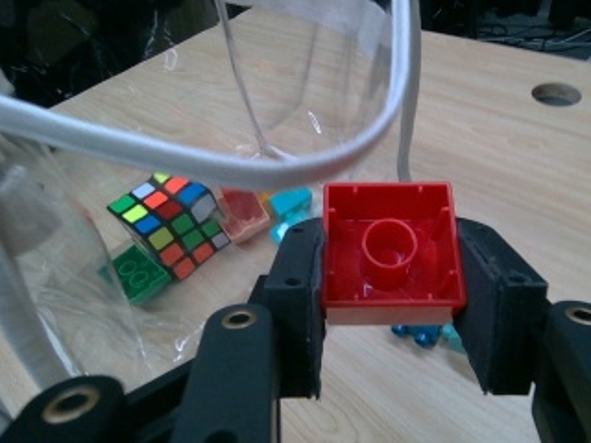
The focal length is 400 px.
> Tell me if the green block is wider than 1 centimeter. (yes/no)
yes
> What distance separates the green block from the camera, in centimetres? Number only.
28.6
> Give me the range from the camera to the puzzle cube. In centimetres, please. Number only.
27.6
